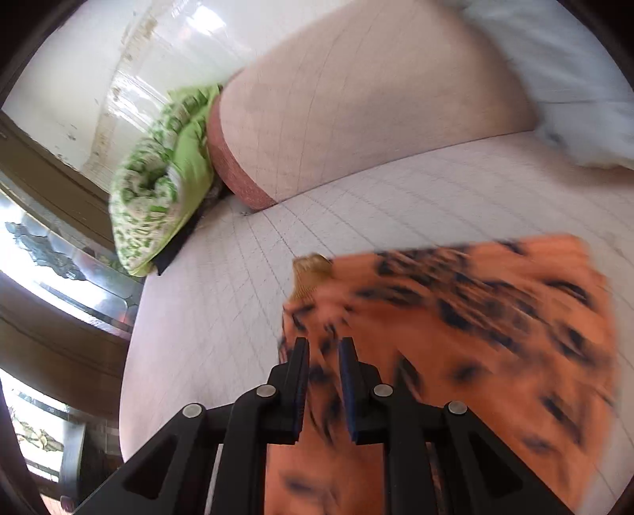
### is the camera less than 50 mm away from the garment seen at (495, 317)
No.

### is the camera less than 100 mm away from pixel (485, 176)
No.

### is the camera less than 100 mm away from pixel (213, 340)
No.

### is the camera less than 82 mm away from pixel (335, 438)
No.

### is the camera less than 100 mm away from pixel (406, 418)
Yes.

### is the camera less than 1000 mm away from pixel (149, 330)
Yes.

